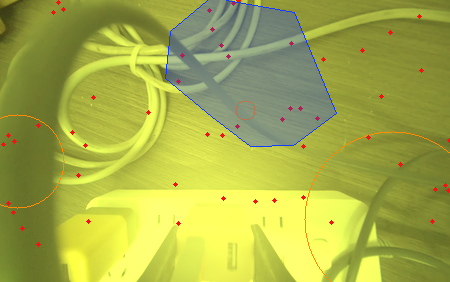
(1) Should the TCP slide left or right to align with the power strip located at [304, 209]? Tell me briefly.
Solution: My answer: right.
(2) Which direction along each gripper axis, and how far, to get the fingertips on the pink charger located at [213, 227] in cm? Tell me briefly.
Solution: Go 0.2 cm left, 1.7 cm up and 1.0 cm back.
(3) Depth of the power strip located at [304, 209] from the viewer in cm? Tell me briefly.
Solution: Roughly 11.5 cm from the viewpoint.
